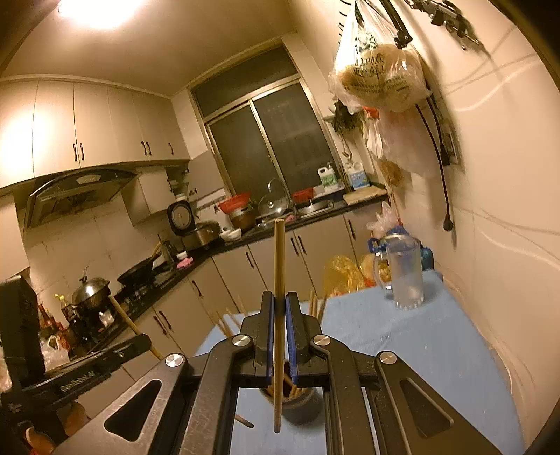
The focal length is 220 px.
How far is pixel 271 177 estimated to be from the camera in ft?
6.637

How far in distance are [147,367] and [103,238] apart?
1.036 m

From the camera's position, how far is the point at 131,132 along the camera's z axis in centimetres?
128.2

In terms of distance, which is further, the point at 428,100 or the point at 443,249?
the point at 443,249

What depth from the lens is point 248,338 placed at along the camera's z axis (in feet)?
0.257

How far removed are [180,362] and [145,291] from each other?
4.608 feet

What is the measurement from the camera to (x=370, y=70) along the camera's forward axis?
0.333m

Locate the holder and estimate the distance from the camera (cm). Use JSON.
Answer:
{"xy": [298, 406], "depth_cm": 23.8}

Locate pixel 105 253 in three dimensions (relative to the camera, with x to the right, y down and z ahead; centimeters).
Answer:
(-129.4, 8.5, 124.8)

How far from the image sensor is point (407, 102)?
368 mm

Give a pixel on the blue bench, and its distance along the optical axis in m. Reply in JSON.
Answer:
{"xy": [437, 367], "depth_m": 0.242}

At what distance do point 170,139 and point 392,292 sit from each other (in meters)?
2.168

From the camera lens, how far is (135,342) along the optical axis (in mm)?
150

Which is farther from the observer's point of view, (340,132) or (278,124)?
(278,124)

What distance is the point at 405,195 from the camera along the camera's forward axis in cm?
90.3

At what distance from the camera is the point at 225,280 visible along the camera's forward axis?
1.763 m

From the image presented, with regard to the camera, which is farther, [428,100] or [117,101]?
[117,101]

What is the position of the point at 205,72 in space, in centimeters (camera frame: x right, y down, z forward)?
(-77.0, -183.4, 169.4)

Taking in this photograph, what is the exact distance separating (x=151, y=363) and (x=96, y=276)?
2.563 ft
